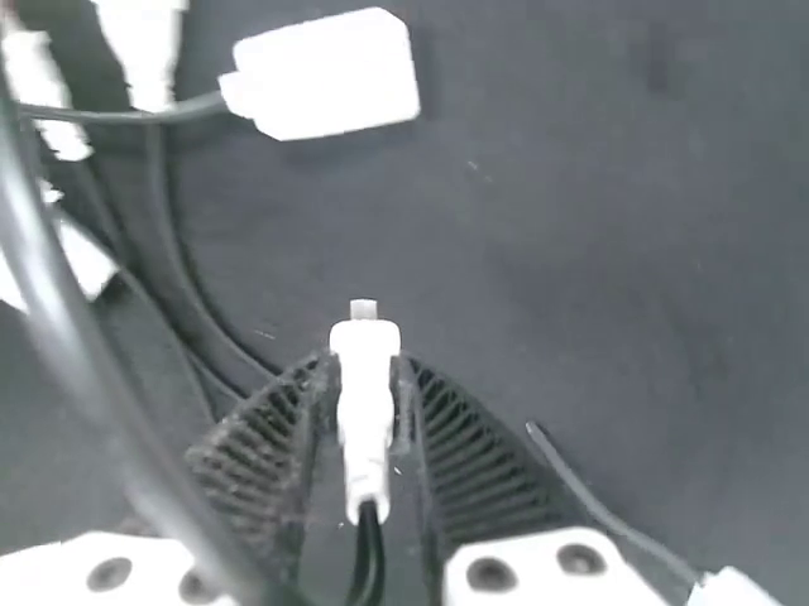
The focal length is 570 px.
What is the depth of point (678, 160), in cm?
21.2
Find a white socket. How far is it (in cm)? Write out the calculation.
Position in the image: (326, 75)
Edges: (224, 97), (413, 59)
Size in the image = sqrt((413 - 224)^2 + (97 - 59)^2) = 193 px
True size: about 6.4 cm
Depth = focal length * true size / size in the image = 570 * 6.4 / 193 = 18.9 cm
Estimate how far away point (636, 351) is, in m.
0.24
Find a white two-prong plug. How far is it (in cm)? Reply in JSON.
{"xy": [364, 393], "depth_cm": 12.3}
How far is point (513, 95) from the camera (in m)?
0.20
